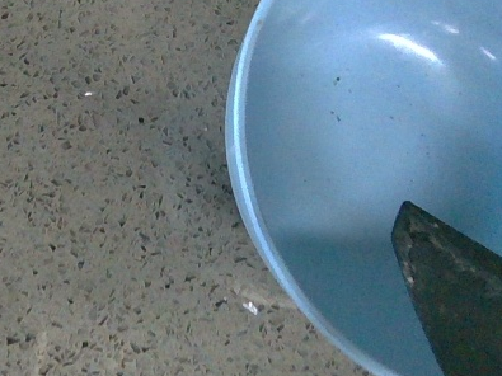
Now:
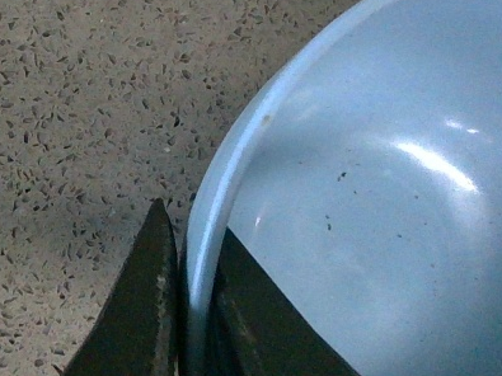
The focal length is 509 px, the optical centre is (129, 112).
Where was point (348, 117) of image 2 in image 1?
moved
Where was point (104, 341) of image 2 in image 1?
on the gripper
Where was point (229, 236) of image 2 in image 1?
on the gripper
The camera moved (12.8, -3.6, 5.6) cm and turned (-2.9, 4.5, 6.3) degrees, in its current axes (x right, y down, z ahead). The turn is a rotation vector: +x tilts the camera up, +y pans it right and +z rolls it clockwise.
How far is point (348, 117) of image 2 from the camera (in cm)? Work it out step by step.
In image 1: it moved, so can't triangulate
Estimated depth ≈ 12.5 cm
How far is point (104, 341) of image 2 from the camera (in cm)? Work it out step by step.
In image 1: it moves with the camera, so can't triangulate
Estimated depth ≈ 6.4 cm
